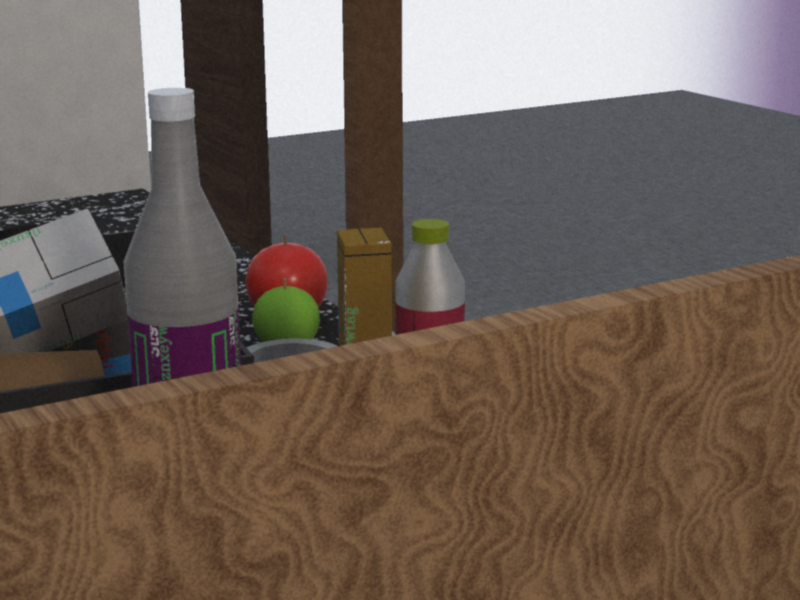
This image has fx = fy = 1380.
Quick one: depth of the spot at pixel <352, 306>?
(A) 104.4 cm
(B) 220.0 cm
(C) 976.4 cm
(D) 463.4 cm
(A) 104.4 cm
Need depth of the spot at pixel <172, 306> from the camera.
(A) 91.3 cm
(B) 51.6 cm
(A) 91.3 cm
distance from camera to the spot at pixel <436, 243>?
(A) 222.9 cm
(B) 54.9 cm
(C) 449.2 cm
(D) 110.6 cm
(D) 110.6 cm
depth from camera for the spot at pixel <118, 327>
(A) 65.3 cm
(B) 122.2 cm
(B) 122.2 cm
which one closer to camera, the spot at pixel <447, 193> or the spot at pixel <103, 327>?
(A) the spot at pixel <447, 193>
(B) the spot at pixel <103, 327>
(B) the spot at pixel <103, 327>
